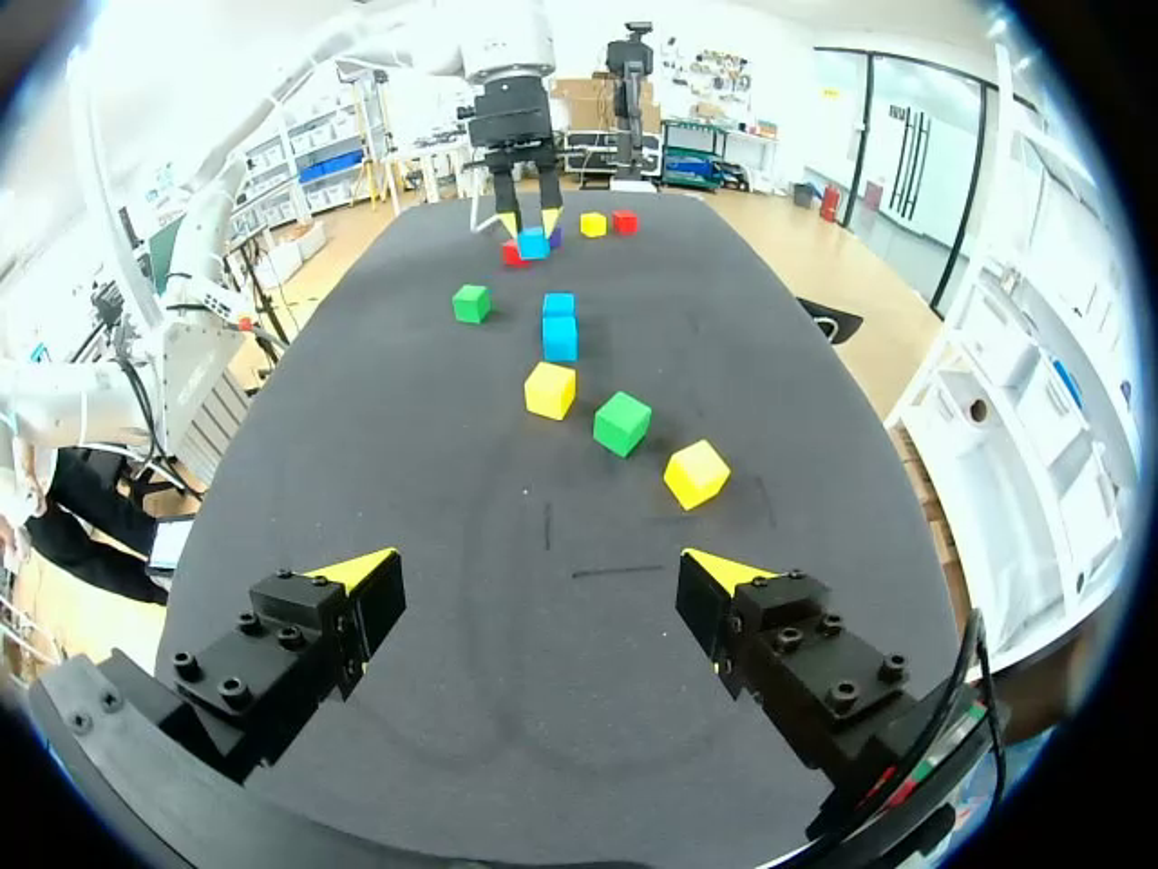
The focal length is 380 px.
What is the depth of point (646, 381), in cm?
33.4
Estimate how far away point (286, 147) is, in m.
2.819
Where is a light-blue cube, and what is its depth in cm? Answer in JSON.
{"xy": [561, 330], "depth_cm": 33.7}
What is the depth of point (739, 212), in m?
2.926
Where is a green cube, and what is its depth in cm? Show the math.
Position in the image: (625, 417)
Opposite edges: (606, 446), (636, 400)
Apparent span = sqrt((636 - 606)**2 + (446 - 400)**2) = 55 px
Actual span ~ 4.0 cm
Distance from the camera = focal length * actual span / apparent span = 380 * 4.0 / 55 = 27.6 cm
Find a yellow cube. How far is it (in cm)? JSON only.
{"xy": [697, 471], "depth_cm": 23.4}
